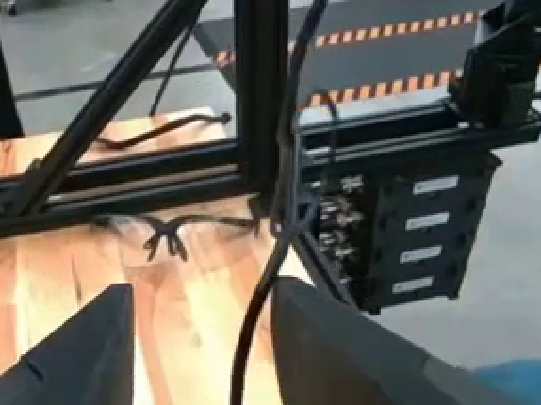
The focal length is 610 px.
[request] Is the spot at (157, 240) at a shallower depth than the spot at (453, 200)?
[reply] Yes.
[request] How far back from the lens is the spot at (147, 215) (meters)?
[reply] 0.546
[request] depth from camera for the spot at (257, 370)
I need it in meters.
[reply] 0.418
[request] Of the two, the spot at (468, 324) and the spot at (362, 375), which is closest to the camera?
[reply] spot at (362, 375)
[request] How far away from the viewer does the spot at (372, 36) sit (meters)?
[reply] 2.823
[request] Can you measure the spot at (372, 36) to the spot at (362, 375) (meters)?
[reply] 2.879
